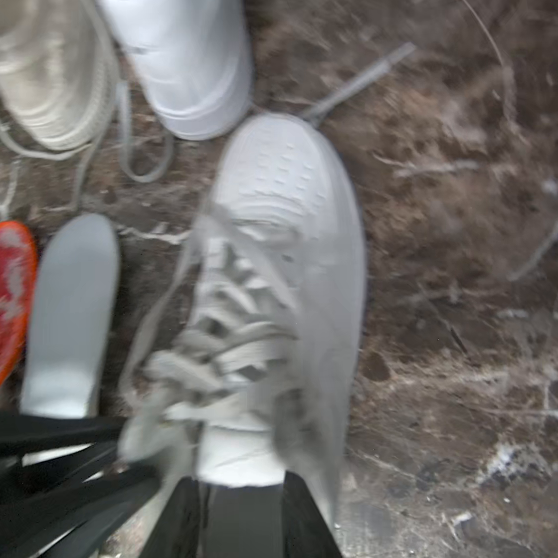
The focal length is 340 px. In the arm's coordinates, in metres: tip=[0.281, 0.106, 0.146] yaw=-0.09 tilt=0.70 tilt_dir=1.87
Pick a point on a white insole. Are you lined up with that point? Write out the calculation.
White insole: at (72, 309)
Going straight down, the gripper lands at: (297, 419)
Gap right in the picture ≈ -0.178 m
Gap up in the picture ≈ 0.073 m
Picture right, in the arm's axes = (cos(yaw), sin(yaw)) = (cos(-0.09), sin(-0.09)) = (0.996, -0.090)
Picture up, in the arm's axes = (-sin(yaw), cos(yaw)) = (0.090, 0.996)
Move = gap right · picture right + gap up · picture up = -0.178 · (0.996, -0.090) + 0.073 · (0.090, 0.996) = (-0.171, 0.089) m
New position = tip + move = (0.281, 0.106) + (-0.171, 0.089) = (0.110, 0.195) m
Distance to move = √((-0.171)² + 0.089²) = 0.193 m
Lined up (within 0.02 m)? 0.193 ≥ 0.02, so no
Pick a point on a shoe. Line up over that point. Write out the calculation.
Shoe: at (282, 217)
Going straight down, the gripper lands at: (297, 419)
Gap right in the picture ≈ 0.002 m
Gap up in the picture ≈ 0.109 m
Picture right, in the arm's axes = (cos(yaw), sin(yaw)) = (cos(-0.09), sin(-0.09)) = (0.996, -0.090)
Picture up, in the arm's axes = (-sin(yaw), cos(yaw)) = (0.090, 0.996)
Move = gap right · picture right + gap up · picture up = 0.002 · (0.996, -0.090) + 0.109 · (0.090, 0.996) = (0.012, 0.108) m
New position = tip + move = (0.281, 0.106) + (0.012, 0.108) = (0.293, 0.214) m
Distance to move = √(0.012² + 0.108²) = 0.109 m
Lined up already (within 0.02 m)? 0.109 ≥ 0.02, so no
